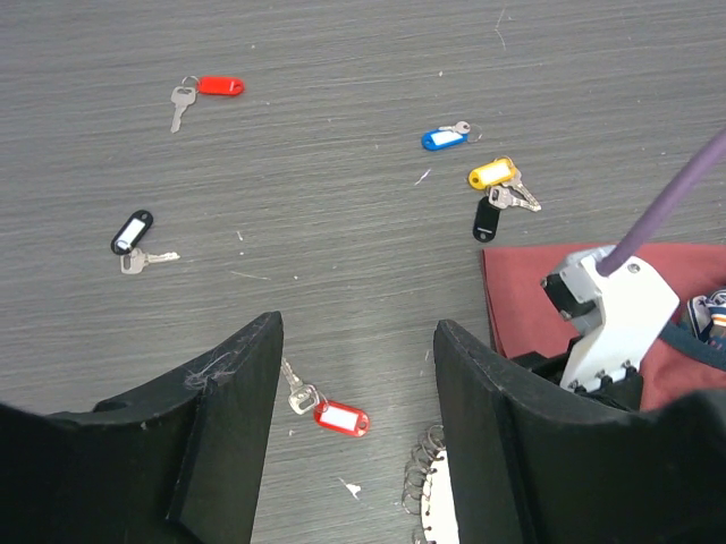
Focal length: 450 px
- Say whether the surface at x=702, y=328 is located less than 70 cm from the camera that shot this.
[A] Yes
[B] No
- A
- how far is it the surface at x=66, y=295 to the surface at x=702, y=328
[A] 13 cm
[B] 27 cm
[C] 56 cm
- C
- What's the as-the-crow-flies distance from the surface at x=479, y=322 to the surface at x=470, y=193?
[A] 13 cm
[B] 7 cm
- A
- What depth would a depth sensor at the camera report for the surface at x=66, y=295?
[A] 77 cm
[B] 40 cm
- B
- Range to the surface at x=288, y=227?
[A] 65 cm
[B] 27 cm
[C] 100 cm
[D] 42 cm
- D
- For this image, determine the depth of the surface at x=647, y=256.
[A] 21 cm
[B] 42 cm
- B
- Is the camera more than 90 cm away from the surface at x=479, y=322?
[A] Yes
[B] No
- B
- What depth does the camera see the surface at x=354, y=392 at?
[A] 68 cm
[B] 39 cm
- B
